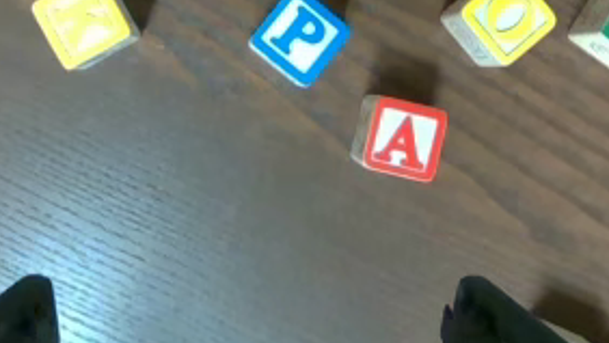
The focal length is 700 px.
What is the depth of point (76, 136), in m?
0.31
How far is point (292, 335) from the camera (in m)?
0.31
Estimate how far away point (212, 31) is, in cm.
30.7
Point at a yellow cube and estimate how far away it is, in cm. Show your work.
Position in the image: (80, 14)
Edges: (50, 40), (120, 1)
Size in pixels = √((120 - 50)² + (40 - 1)²) = 80 px
Real size ≈ 3.1 cm
Depth = focal length · real size / size in pixels = 700 · 3.1 / 80 = 27.1 cm
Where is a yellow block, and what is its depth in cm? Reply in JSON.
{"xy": [508, 16], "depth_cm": 27.9}
